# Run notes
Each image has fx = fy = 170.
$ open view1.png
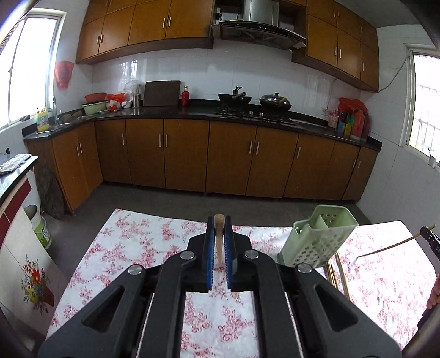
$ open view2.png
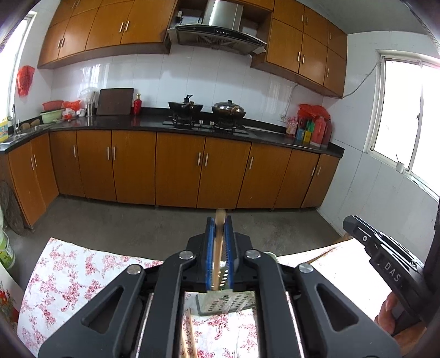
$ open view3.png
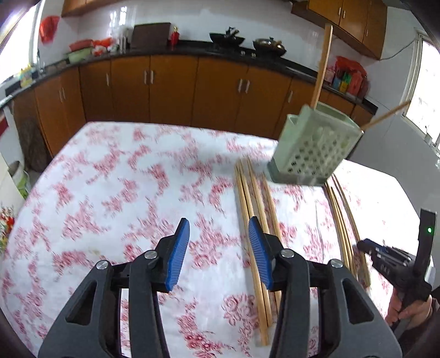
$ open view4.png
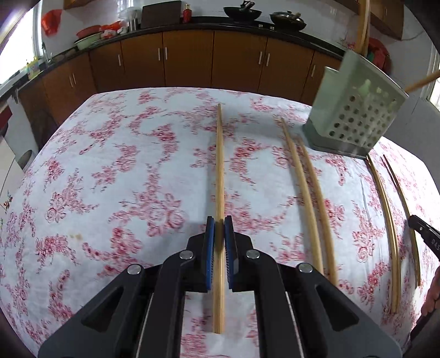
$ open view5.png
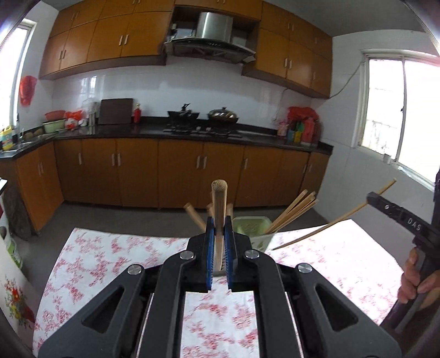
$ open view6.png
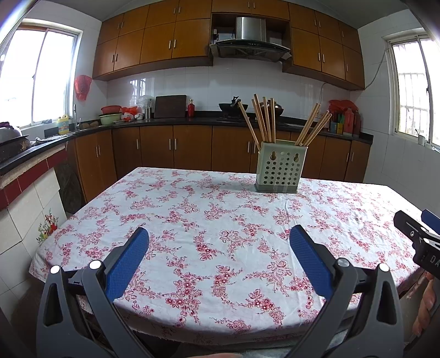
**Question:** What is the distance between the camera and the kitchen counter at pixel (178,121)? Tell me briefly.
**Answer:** Depth: 5 feet.

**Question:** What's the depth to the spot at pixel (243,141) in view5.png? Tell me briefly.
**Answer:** It's roughly 5 feet from the lens.

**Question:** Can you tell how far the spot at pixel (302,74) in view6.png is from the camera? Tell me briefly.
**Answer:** Estimated at 6 feet.

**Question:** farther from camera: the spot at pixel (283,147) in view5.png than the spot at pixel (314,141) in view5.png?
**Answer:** no

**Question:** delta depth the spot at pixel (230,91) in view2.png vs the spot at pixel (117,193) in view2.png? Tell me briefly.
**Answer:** 1 foot farther.

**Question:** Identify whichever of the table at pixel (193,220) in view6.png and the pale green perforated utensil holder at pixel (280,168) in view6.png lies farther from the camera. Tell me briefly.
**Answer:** The pale green perforated utensil holder, I'd say.

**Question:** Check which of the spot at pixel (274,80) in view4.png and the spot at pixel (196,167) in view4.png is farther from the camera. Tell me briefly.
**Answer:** The more distant is the spot at pixel (274,80) in view4.png.

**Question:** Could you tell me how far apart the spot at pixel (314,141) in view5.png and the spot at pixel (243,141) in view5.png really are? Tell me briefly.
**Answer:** approx 4 feet

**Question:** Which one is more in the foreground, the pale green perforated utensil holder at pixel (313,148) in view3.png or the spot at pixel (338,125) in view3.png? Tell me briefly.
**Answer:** I'd say the spot at pixel (338,125) in view3.png.

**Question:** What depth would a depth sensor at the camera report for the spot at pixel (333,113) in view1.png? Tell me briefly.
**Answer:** Looks like 5 feet.

